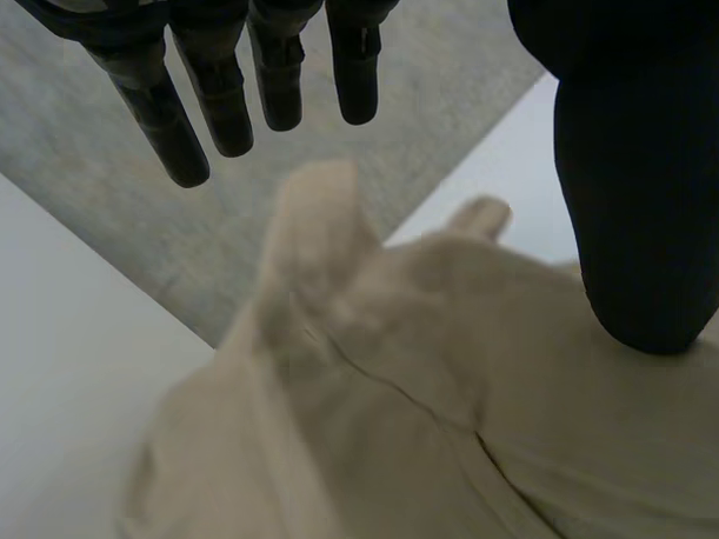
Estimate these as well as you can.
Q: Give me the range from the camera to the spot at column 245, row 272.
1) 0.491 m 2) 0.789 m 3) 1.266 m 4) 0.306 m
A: 1) 0.491 m
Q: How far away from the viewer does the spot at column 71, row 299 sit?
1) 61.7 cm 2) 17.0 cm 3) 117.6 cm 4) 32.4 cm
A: 4) 32.4 cm
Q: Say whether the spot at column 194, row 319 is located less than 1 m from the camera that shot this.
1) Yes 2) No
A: 1) Yes
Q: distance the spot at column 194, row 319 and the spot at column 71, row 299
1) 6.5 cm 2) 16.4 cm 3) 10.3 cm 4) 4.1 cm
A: 2) 16.4 cm
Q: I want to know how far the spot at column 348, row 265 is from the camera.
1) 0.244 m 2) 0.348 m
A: 1) 0.244 m
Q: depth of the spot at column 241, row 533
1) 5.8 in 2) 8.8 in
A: 1) 5.8 in
